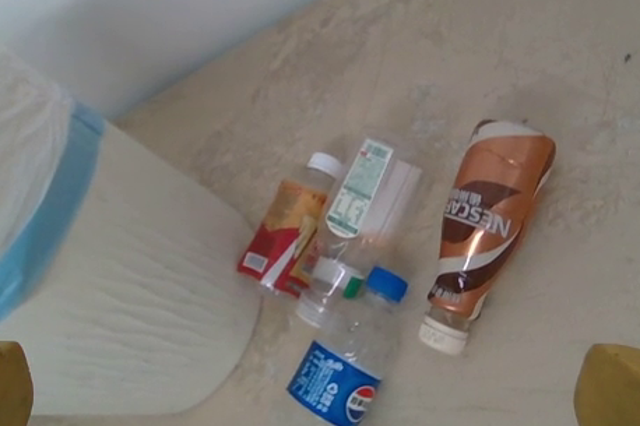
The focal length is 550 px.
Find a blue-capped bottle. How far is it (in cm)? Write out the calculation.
Pixel: (334, 384)
Endpoints: (303, 357), (378, 389)
Size in the image = √((378 - 303)² + (389 - 357)²) = 82 px
True size ≈ 5.7 cm
Depth = focal length · true size / size in the image = 550 · 5.7 / 82 = 38.2 cm
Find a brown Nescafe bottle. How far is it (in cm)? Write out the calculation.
Pixel: (507, 159)
Endpoints: (435, 349), (521, 126)
Size in the image = √((521 - 435)² + (349 - 126)²) = 239 px
True size ≈ 16.2 cm
Depth = focal length · true size / size in the image = 550 · 16.2 / 239 = 37.3 cm
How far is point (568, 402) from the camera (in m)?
0.344
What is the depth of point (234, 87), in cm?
66.5
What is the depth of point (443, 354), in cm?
39.9
